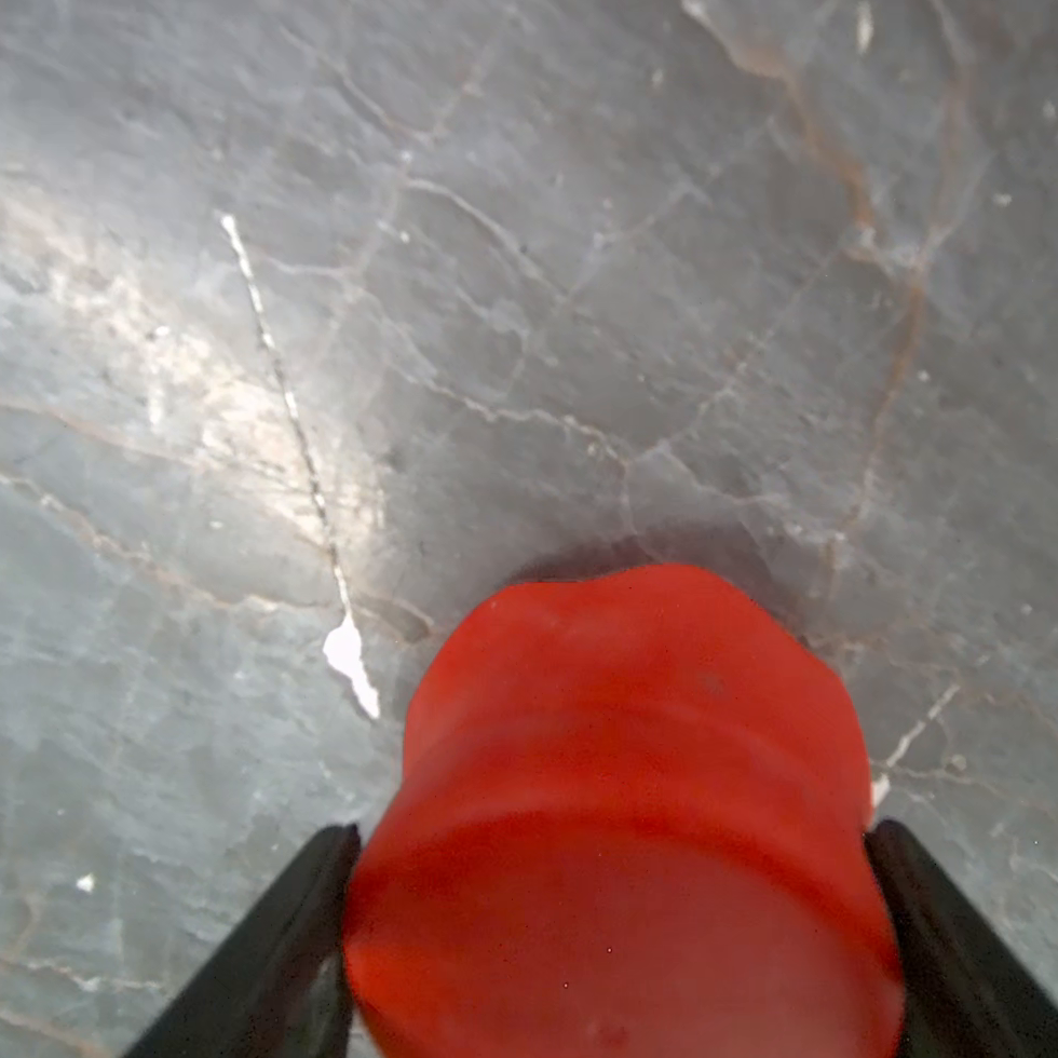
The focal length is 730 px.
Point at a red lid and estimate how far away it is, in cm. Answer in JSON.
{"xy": [618, 913], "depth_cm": 6.7}
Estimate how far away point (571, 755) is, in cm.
7.1
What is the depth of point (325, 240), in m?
0.086
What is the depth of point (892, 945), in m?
0.076
